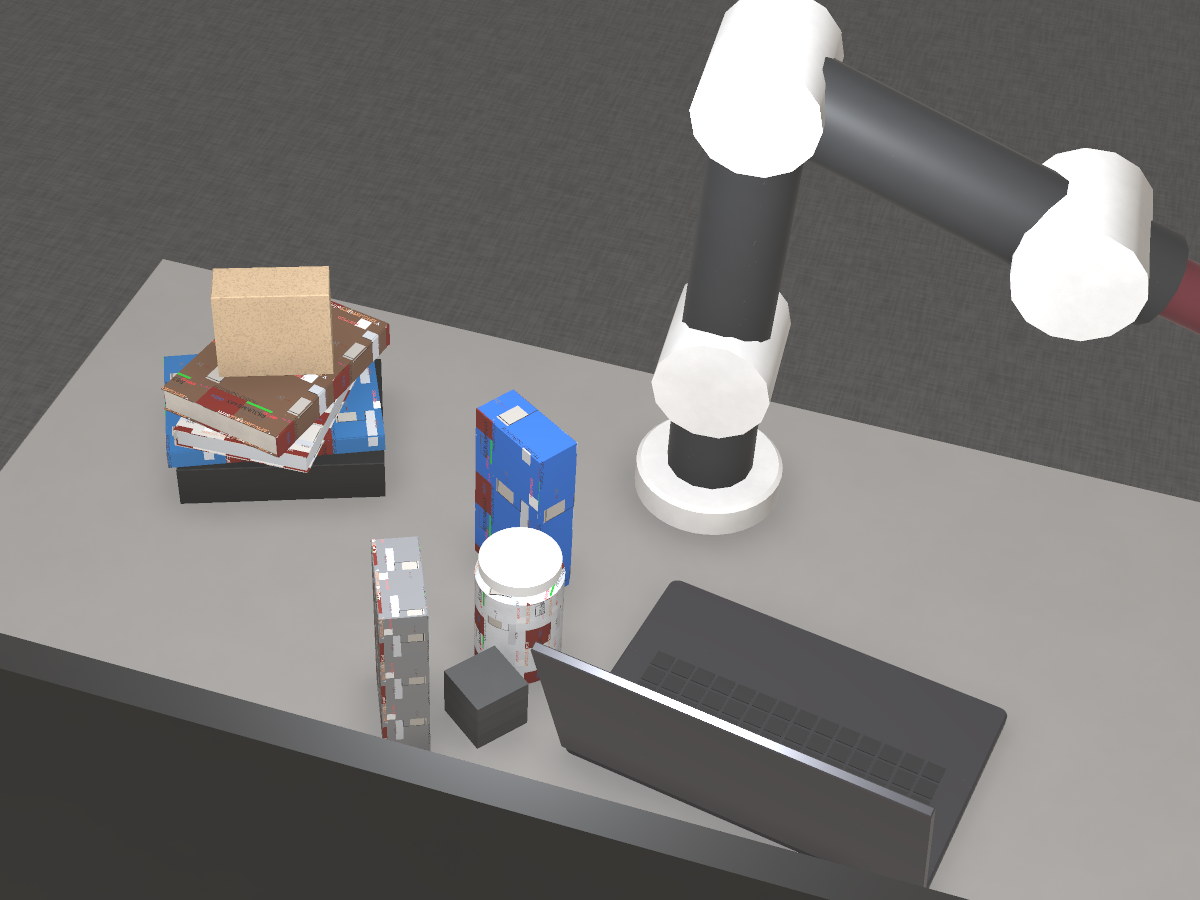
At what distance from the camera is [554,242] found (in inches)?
136.16

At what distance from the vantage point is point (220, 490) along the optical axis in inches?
73.20

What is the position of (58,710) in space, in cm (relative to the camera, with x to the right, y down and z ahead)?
(-26.0, 12.5, 97.4)

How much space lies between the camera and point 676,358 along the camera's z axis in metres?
1.747

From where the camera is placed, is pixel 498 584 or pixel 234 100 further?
pixel 234 100

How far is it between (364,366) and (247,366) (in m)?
0.115

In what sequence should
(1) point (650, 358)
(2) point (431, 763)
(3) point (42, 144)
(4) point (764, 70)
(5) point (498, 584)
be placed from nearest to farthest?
(2) point (431, 763), (4) point (764, 70), (5) point (498, 584), (1) point (650, 358), (3) point (42, 144)

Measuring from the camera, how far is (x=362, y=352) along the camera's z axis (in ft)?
6.149

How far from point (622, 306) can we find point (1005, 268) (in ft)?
2.204

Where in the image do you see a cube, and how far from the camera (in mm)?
(485,696), 1653 mm

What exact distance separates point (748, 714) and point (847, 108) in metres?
0.508

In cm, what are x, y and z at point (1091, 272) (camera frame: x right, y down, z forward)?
(37.3, -13.5, 153.9)

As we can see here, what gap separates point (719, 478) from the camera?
185.7cm

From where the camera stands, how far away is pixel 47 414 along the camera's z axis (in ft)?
6.385

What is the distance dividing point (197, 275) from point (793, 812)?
36.44 inches

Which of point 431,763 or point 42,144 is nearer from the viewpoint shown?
point 431,763

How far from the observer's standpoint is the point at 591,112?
147.69 inches

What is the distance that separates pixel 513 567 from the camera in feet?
5.434
